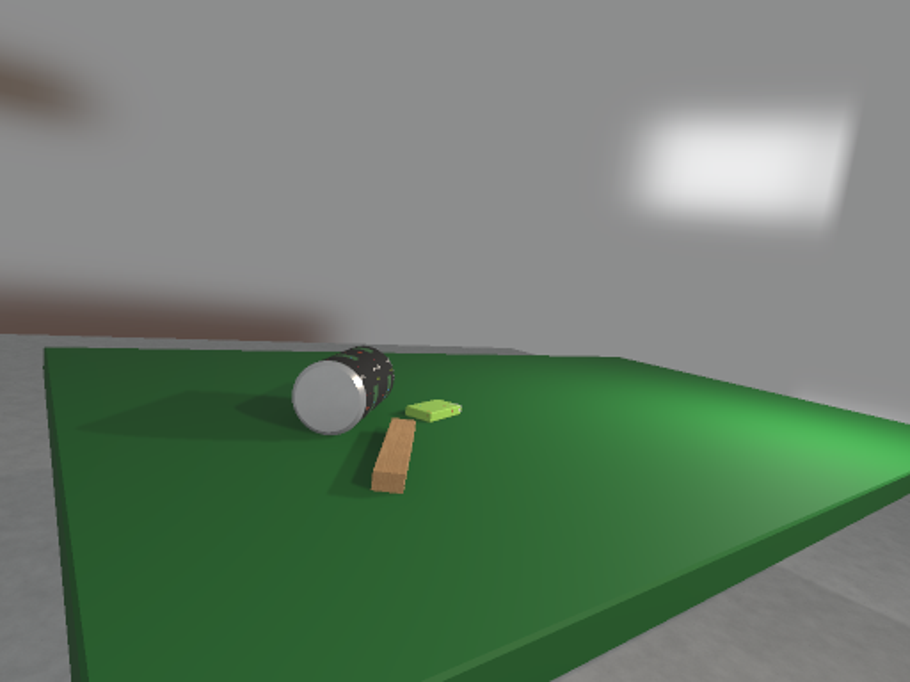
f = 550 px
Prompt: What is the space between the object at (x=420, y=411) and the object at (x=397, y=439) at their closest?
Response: 5.1 cm

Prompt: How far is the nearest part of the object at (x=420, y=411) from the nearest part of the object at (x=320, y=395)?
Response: 2.3 cm

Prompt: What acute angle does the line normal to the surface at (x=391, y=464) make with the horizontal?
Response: 89 degrees

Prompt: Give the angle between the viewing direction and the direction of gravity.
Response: 83 degrees

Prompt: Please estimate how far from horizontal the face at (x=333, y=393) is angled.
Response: 90 degrees

